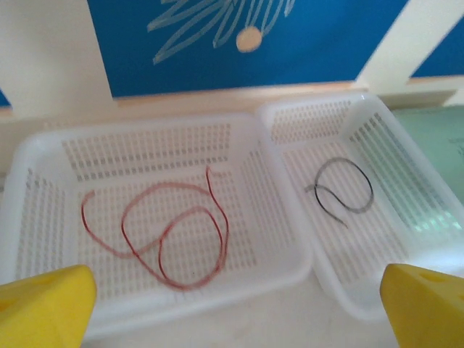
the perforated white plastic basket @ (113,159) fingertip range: 40.0 cm
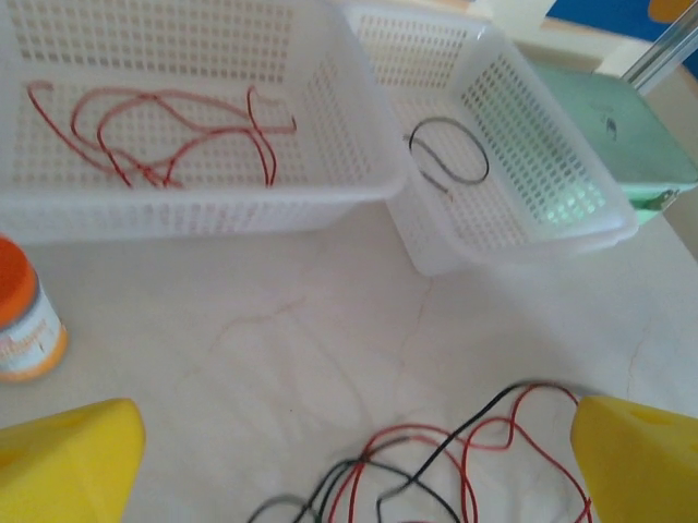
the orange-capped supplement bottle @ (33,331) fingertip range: 23.4 cm
